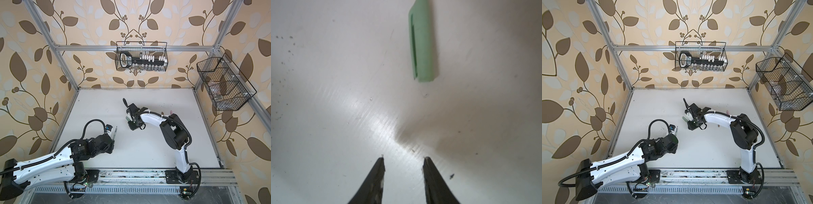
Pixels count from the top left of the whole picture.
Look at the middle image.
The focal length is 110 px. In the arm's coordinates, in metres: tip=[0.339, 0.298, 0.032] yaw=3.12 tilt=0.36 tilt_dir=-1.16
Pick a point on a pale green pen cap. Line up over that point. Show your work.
Pale green pen cap: pixel (423, 44)
Where the gripper would land: (406, 148)
Gap right in the picture ≈ 0.014 m
Gap up in the picture ≈ 0.091 m
Picture right, in the arm's axes = (cos(yaw), sin(yaw)) = (cos(3.12), sin(3.12)) = (-1.000, 0.022)
Picture up, in the arm's axes = (-sin(yaw), cos(yaw)) = (-0.022, -1.000)
Move = gap right × picture right + gap up × picture up = 0.014 × (-1.000, 0.022) + 0.091 × (-0.022, -1.000) = (-0.016, -0.091) m
New position = tip + move = (0.339, 0.298) + (-0.016, -0.091) = (0.323, 0.207) m
Length of the move = √((-0.016)² + (-0.091)²) = 0.092 m
Lined up before moving (within 0.02 m)? 0.092 ≥ 0.02, so no
